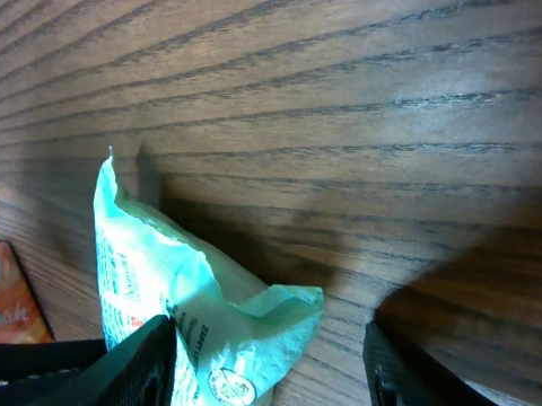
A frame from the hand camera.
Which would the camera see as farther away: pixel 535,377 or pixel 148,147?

pixel 148,147

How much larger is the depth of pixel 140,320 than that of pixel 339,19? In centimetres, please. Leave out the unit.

3.5

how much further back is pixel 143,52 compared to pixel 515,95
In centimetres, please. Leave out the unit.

4.5

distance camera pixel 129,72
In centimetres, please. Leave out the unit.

11.3

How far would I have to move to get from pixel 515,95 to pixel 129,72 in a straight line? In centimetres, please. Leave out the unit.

10.2

